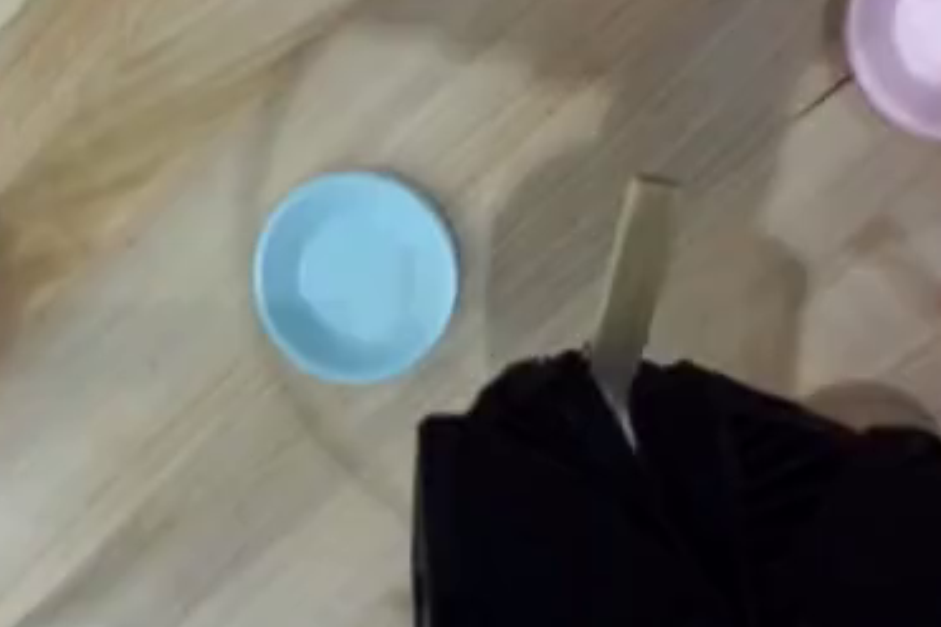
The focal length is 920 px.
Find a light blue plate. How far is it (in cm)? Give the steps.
Pixel: (355, 269)
Opposite edges: (355, 173), (355, 383)
Size in pixels = 383 − 173 = 210 px
Real size ≈ 8.0 cm
Depth = focal length × real size ÷ size in pixels = 920 × 8.0 ÷ 210 = 35.0 cm
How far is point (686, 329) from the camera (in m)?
0.343
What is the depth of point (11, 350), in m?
0.393
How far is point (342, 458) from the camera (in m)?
0.374
